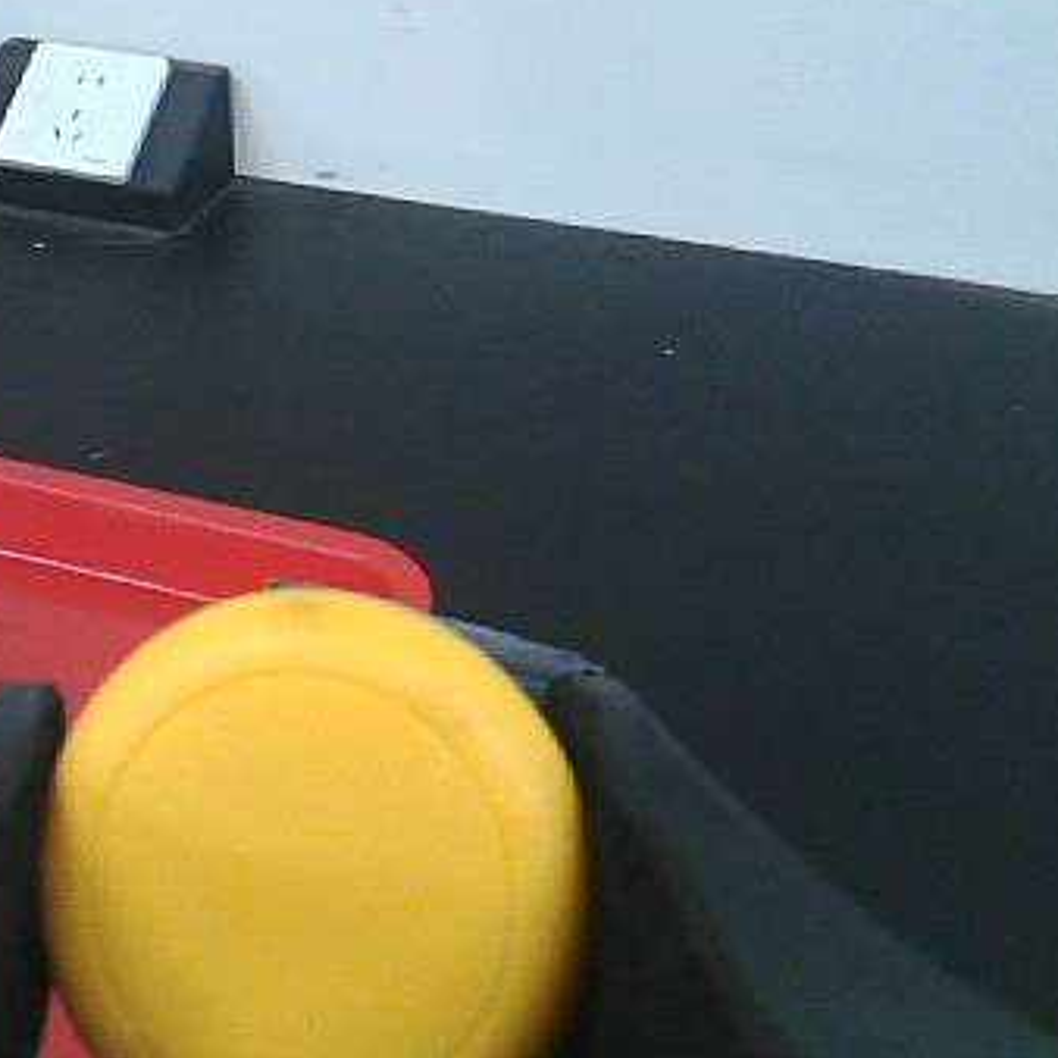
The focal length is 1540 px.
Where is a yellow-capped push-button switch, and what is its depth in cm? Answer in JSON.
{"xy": [314, 821], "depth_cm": 10.1}
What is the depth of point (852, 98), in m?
0.793
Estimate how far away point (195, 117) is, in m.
0.881
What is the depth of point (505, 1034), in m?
0.100
